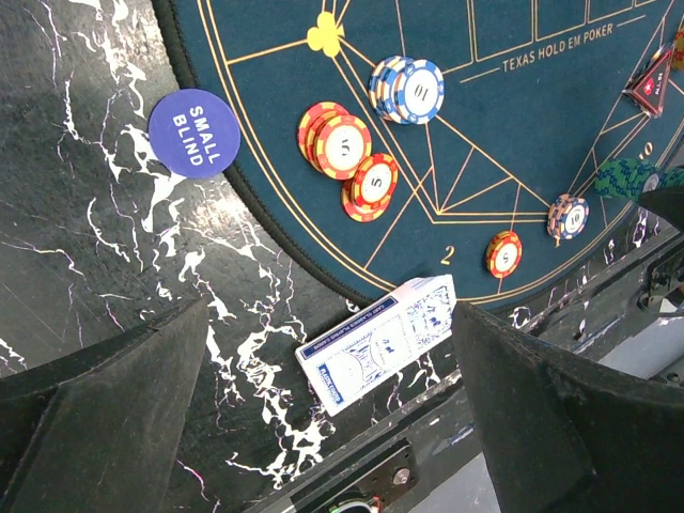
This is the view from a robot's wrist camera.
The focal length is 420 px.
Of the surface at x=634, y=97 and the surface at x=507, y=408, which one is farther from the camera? the surface at x=634, y=97
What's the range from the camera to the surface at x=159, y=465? 111 millimeters
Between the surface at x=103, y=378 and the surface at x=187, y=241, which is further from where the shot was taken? the surface at x=187, y=241
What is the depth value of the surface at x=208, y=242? 260 millimeters
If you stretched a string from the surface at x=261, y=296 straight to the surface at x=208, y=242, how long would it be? 55 millimeters
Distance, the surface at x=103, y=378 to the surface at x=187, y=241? 178 millimeters
